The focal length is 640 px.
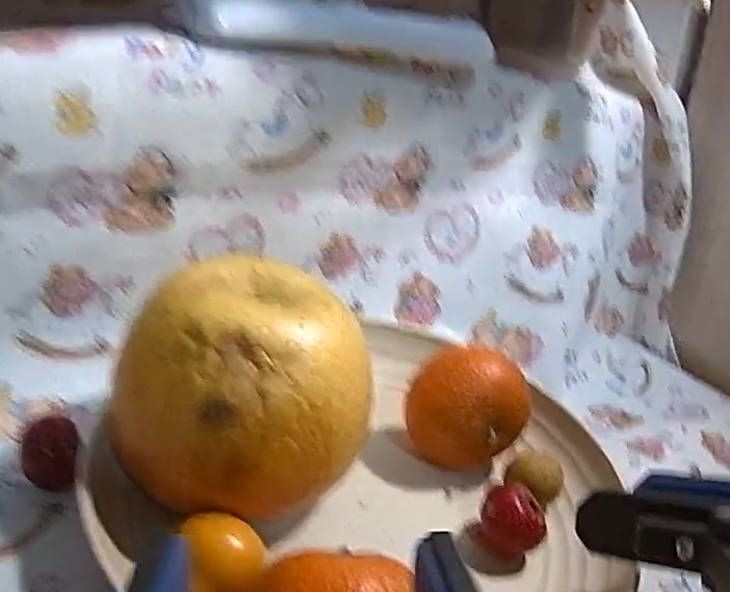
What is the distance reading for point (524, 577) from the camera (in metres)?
0.20

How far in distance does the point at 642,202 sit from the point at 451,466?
29.9 cm

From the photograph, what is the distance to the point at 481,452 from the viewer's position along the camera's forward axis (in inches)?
9.13

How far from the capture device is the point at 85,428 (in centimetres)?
23.5

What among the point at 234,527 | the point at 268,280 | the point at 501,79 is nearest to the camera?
the point at 234,527

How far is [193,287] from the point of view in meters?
0.19

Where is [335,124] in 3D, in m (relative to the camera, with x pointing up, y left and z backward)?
(0.077, 0.012, -0.277)

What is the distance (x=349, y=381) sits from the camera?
19.1cm

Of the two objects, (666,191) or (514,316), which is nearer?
(514,316)

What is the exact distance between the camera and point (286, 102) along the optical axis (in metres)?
0.26

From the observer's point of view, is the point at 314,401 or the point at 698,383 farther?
the point at 698,383

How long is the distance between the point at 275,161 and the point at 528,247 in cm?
16.9

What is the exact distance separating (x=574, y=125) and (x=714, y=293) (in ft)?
0.53

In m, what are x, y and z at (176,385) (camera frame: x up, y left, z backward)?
(-0.024, 0.052, -0.170)

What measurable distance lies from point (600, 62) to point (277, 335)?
379 mm

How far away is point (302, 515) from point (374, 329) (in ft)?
0.36

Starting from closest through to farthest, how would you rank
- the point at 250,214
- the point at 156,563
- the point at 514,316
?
1. the point at 156,563
2. the point at 250,214
3. the point at 514,316

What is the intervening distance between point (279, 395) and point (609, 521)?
97 millimetres

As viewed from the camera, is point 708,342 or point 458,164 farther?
point 708,342

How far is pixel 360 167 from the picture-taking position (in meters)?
0.30

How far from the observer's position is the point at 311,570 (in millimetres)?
137

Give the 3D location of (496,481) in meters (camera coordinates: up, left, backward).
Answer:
(-0.073, -0.054, -0.246)

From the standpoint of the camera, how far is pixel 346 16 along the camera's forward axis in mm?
253
